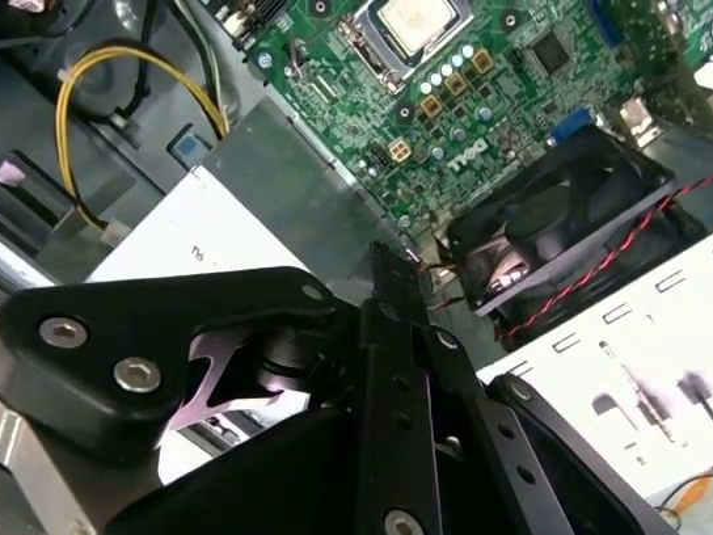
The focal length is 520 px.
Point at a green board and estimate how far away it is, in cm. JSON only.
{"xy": [492, 130], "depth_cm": 31.7}
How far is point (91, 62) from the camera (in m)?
0.252
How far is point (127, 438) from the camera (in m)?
0.072
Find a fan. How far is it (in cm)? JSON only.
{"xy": [549, 226], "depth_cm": 23.0}
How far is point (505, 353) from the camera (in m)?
0.221
